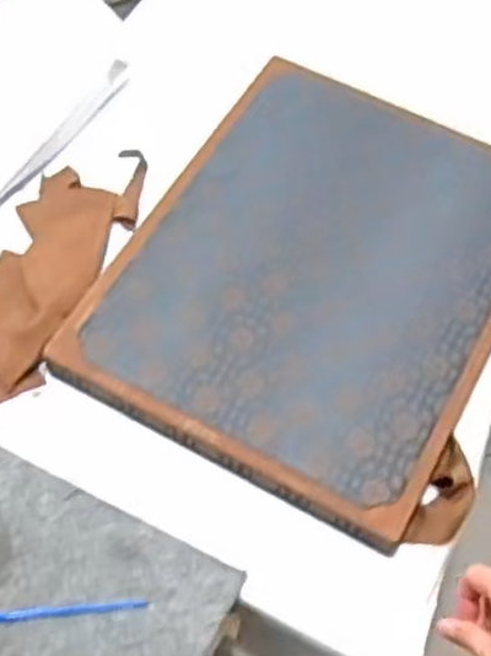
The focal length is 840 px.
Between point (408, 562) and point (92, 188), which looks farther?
point (92, 188)

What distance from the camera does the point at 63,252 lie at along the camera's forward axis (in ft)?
2.749

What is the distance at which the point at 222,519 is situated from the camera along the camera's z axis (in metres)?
0.735

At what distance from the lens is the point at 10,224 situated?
859 mm

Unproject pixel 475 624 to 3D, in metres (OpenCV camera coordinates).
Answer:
(0.164, 0.212, 0.595)

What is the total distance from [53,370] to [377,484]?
313mm

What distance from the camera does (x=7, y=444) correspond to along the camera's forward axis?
2.426ft

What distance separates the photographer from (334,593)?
2.285 feet

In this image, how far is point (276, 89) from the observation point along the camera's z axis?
0.963 meters

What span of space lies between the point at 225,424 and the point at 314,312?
0.151 m

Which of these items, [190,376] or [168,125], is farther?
[168,125]

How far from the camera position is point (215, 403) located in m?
0.735

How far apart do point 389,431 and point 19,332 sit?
0.351m

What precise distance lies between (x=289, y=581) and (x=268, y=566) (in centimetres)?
2.2

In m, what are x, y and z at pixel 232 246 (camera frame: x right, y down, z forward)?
(-0.013, -0.080, 0.832)

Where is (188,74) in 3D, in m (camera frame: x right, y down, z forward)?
(-0.066, -0.290, 0.981)

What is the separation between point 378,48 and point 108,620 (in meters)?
0.741

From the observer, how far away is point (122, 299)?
2.603ft

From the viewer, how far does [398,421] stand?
74.1 cm

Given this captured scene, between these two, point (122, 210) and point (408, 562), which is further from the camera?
point (122, 210)

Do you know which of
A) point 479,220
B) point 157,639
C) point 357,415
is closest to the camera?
point 157,639

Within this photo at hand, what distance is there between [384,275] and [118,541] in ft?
1.182

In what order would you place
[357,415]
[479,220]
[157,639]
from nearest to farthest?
[157,639], [357,415], [479,220]
